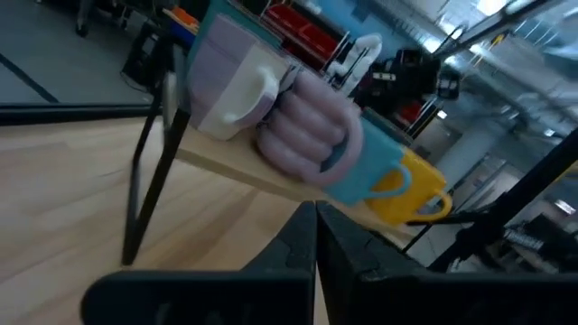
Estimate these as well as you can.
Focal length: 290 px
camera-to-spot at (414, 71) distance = 21.3 inches.
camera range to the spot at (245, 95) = 10.3 inches.
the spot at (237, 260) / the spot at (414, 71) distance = 17.7 inches.
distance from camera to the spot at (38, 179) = 12.0 inches.
